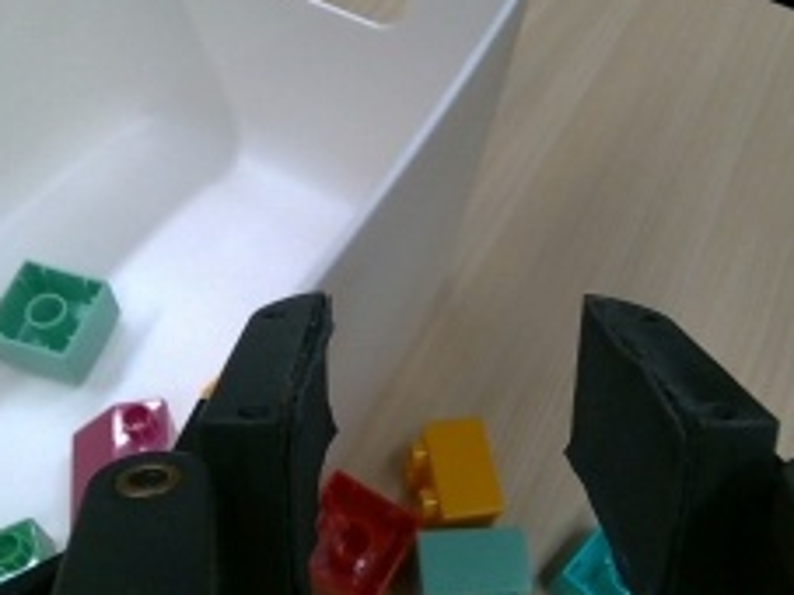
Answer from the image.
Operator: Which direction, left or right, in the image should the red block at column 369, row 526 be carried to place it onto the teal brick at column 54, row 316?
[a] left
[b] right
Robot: a
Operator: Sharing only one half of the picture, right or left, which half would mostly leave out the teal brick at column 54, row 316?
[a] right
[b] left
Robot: a
